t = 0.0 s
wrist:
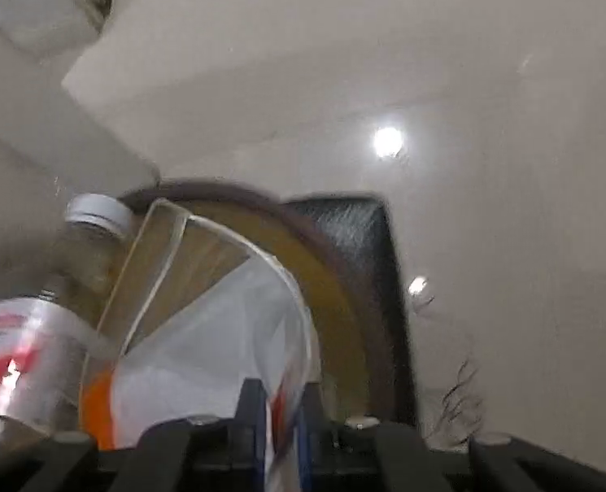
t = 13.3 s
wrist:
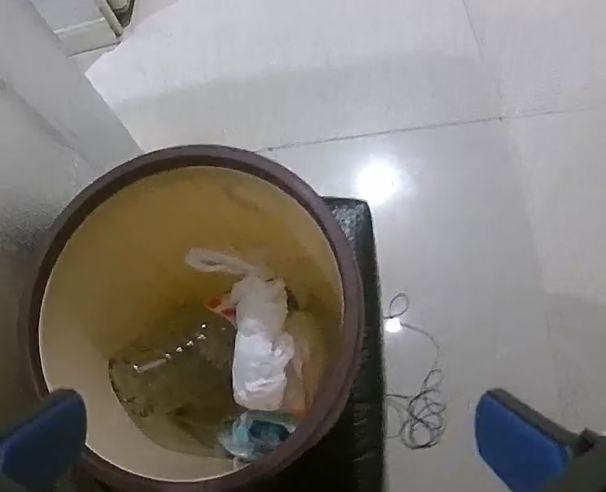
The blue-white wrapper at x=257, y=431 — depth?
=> approx. 21.5 inches
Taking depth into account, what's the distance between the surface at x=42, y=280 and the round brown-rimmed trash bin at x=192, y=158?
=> approx. 5.6 inches
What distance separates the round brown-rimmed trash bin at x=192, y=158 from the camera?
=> approx. 16.8 inches
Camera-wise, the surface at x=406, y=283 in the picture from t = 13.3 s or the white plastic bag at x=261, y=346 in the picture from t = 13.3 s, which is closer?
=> the white plastic bag at x=261, y=346 in the picture from t = 13.3 s
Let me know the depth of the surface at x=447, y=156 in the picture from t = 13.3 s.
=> approx. 37.2 inches
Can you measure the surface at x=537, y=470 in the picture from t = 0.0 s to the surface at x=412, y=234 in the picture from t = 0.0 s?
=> approx. 30.4 inches
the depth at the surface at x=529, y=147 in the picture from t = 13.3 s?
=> approx. 36.6 inches
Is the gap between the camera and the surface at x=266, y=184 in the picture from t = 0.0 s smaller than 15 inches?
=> no
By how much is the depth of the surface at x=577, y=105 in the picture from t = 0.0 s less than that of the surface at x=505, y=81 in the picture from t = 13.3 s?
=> 5.4 inches
